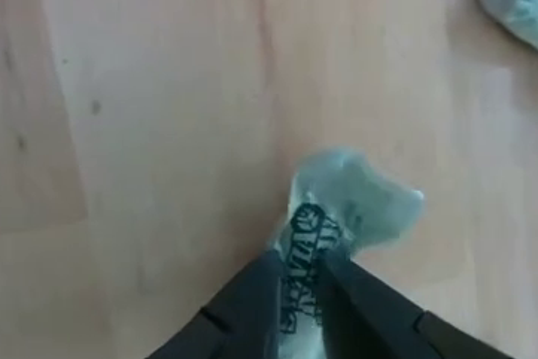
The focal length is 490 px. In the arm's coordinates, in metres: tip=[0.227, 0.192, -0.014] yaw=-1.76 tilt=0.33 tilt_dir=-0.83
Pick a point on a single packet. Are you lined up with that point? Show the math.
Single packet: pixel (350, 207)
Where the gripper would land: (307, 276)
Error right in the image ≈ 0.008 m
Error up in the image ≈ 0.016 m
Image right, in the arm's axes = (cos(yaw), sin(yaw)) = (cos(-1.76), sin(-1.76)) = (-0.188, -0.982)
Image up, in the arm's axes = (-sin(yaw), cos(yaw)) = (0.982, -0.188)
Move = error right × image right + error up × image up = 0.008 × (-0.188, -0.982) + 0.016 × (0.982, -0.188) = (0.014, -0.011) m
Target = tip + move = (0.227, 0.192) + (0.014, -0.011) = (0.241, 0.181) m
Distance to move = √(0.014² + (-0.011)²) = 0.018 m
Lined up (within 0.02 m)? 0.018 < 0.02, so yes
